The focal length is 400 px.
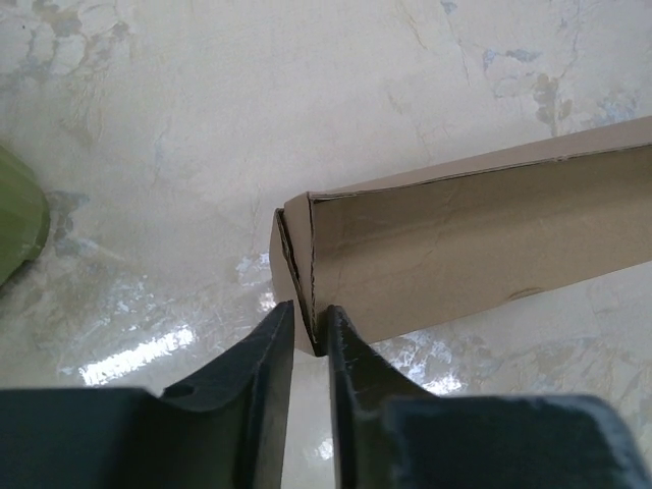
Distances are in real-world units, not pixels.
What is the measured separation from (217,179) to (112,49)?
0.16 meters

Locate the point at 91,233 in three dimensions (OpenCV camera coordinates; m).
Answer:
(-0.195, -0.011, 0.317)

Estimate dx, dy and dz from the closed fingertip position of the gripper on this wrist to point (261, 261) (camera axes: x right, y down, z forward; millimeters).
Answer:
(-51, -13, 184)

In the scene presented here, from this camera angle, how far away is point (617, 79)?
1.406 feet

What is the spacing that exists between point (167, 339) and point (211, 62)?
25.0cm

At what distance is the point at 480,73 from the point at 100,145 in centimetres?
36.7

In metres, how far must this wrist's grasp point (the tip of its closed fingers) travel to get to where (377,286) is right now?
0.03

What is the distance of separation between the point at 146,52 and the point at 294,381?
12.56 inches

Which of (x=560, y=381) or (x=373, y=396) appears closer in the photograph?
(x=373, y=396)

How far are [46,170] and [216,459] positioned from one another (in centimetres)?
36.0

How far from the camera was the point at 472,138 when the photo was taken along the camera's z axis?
0.39 meters

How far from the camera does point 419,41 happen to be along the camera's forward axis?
0.40m

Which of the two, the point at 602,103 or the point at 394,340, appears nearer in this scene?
the point at 394,340

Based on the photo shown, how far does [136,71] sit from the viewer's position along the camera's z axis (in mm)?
352

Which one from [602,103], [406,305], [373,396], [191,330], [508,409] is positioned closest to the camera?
[508,409]

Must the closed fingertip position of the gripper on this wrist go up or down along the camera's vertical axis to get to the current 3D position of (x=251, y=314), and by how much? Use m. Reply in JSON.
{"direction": "down", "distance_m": 0.029}

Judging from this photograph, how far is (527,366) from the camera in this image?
34.6cm

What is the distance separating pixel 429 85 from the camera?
15.45 inches

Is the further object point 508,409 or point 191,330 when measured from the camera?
point 191,330

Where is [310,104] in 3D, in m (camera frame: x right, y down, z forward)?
(-0.021, -0.134, 0.369)

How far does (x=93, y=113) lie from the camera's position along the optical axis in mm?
338

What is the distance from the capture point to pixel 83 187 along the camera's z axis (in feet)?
1.06

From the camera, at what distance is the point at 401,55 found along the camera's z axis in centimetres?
39.5

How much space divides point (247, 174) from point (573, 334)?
1.072ft

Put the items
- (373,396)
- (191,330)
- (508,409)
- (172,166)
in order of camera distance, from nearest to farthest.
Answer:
(508,409)
(373,396)
(191,330)
(172,166)

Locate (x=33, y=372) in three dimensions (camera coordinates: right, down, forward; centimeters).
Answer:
(-22.2, 9.2, 29.1)

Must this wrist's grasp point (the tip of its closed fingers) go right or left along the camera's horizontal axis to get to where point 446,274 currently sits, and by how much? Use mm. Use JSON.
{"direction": "right", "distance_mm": 54}
